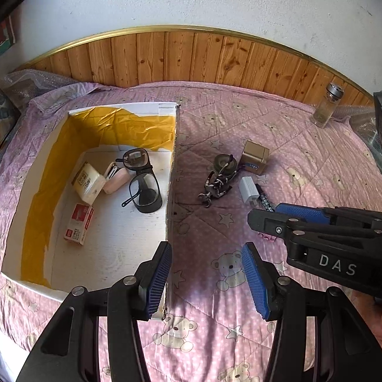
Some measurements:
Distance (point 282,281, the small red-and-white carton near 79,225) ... 302 mm
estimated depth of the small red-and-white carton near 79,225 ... 261 mm
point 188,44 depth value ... 434 mm
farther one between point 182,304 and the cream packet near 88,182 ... the cream packet near 88,182
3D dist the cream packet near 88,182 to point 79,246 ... 109 mm
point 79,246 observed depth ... 256 mm
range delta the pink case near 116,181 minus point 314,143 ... -145 mm
